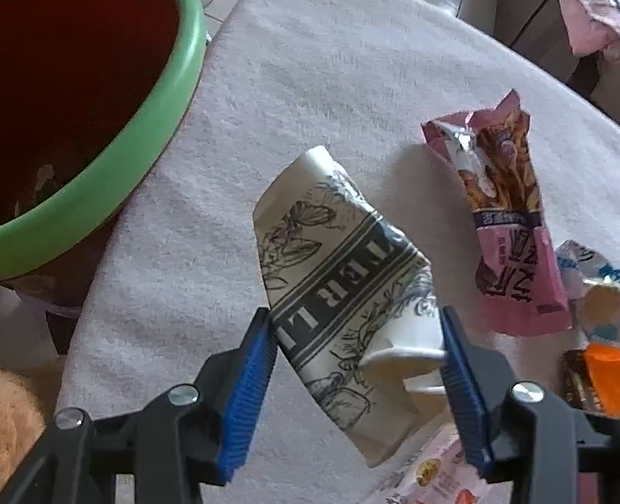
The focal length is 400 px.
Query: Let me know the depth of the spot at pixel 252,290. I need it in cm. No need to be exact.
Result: around 19 cm
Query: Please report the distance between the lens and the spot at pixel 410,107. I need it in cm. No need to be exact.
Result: around 26 cm
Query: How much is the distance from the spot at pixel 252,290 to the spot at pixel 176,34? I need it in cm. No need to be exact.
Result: around 14 cm
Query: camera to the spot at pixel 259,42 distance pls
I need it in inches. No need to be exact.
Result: around 9 in
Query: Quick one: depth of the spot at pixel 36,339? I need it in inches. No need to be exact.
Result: around 21 in
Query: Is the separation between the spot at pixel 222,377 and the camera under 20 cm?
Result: yep
